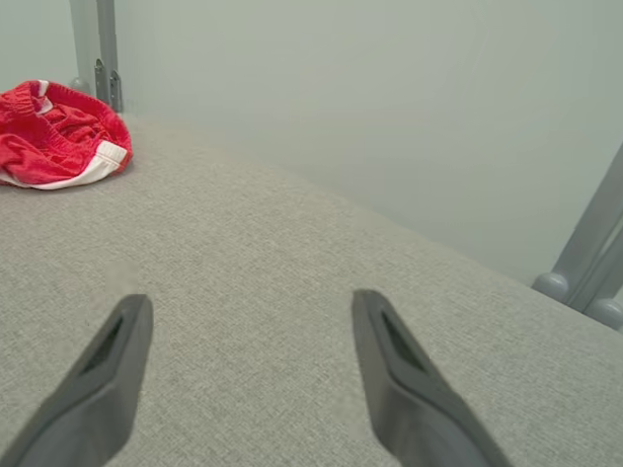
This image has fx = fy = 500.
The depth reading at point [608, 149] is 602 mm.
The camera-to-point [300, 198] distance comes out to 465 mm.
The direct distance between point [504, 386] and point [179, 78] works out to 885 mm.
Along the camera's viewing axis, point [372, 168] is 794 mm out.
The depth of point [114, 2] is 1043 mm.
